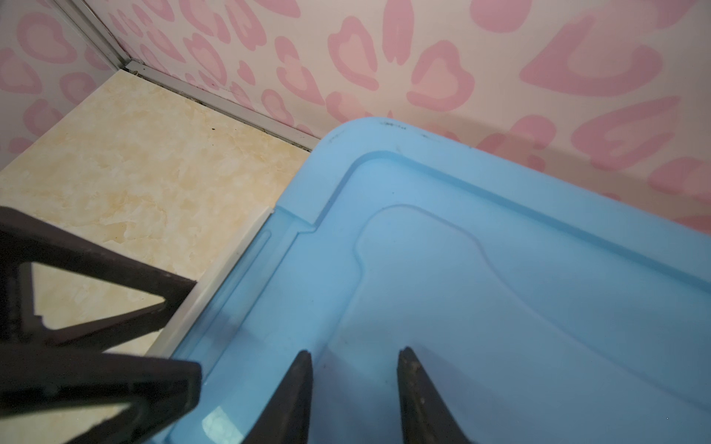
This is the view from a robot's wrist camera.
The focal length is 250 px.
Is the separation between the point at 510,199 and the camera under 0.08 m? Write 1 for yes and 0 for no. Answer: 0
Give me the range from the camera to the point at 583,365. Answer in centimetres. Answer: 9.0 cm.
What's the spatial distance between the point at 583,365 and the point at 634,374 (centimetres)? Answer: 1.7 cm.
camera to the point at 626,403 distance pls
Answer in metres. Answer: 0.085 m.
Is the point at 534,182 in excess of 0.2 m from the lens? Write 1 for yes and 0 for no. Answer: 0
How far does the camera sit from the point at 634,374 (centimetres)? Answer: 8.8 cm.
